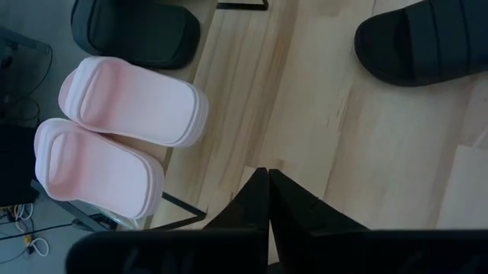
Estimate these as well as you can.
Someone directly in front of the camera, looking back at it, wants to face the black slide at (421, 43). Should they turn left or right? Left
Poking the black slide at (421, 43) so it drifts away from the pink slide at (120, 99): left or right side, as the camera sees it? Left
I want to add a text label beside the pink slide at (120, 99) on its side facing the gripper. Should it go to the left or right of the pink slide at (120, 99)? Right
